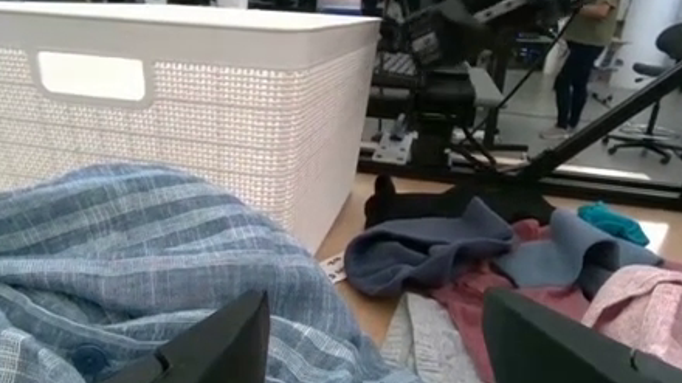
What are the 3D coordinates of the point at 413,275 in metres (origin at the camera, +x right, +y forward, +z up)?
(0.061, 0.423, -0.071)

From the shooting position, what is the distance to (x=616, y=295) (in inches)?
14.14

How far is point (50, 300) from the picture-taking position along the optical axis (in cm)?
20.5

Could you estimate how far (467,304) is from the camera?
40.6cm

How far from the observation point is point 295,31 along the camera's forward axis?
11.86 inches

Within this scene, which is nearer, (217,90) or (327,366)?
(327,366)

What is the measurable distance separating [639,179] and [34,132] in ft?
2.528

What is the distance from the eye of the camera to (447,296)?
416 millimetres

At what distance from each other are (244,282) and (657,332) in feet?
0.891

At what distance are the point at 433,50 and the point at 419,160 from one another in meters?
0.258

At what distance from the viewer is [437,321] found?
0.387 meters

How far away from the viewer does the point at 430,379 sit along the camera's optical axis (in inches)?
12.86

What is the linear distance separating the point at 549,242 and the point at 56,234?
402 mm

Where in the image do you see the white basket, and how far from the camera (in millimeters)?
[154,112], 334 millimeters

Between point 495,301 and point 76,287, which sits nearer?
point 495,301

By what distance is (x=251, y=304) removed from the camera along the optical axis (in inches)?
3.69

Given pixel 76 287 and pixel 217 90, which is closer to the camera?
pixel 76 287

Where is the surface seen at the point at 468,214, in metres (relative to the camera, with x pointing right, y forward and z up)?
(0.130, 0.516, -0.024)
